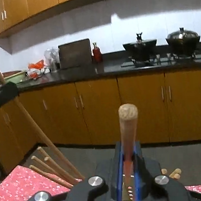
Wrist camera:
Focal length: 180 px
From where the picture was taken, the spot at column 65, row 147 is about 6 feet away.
Relative to the camera, the spot at column 29, row 54 sits at a depth of 7 feet.
The spot at column 74, row 80 is at a depth of 5 feet.
The distance between the lens and the spot at column 134, row 65 is 5 feet.
The spot at column 8, row 52 and the spot at column 181, row 42 differ in depth, and the closer of them is the spot at column 181, row 42.
The camera depth at the spot at column 20, row 54 is 8 feet.
The estimated distance from the spot at column 8, row 52 to the spot at column 181, row 42 is 8 feet.
